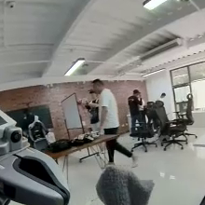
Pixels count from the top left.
Need depth of the cloth seen at (x=123, y=190) from the camera. That's 0.09 meters.
Need depth of point (x=2, y=47) from the camera. That's 2.47 meters.
Need depth of point (x=60, y=99) from the camera. That's 3.98 meters.
